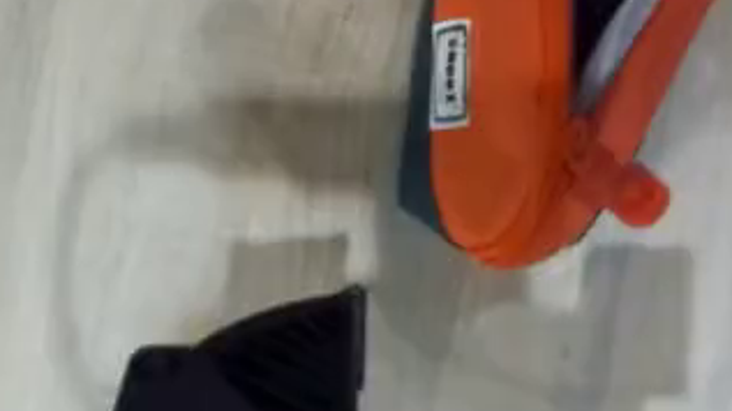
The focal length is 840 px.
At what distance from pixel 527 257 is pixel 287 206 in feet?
0.344

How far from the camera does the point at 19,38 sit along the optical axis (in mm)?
341

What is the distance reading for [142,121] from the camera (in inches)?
13.43

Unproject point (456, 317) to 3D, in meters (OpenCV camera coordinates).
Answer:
(0.037, 0.046, 0.343)

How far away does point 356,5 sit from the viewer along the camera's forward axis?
0.343 m

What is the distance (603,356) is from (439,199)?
4.02 inches

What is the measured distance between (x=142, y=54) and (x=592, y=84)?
182mm

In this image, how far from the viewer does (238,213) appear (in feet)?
1.120

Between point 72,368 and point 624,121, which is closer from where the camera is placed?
point 624,121

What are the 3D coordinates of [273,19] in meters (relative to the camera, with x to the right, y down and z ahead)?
(-0.037, -0.074, 0.343)

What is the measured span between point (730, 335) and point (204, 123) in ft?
0.764

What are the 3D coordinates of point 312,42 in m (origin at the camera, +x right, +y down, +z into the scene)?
(-0.021, -0.065, 0.343)

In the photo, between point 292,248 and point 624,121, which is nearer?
point 624,121

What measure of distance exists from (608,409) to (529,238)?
0.110 meters

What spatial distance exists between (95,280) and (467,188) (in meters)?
0.157

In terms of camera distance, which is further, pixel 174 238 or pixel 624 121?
pixel 174 238

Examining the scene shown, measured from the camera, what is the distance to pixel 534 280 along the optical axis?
34.3 centimetres

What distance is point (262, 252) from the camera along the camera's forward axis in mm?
341

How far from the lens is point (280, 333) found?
17.4 cm

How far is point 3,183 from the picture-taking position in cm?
34.0

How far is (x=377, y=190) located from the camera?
343 mm
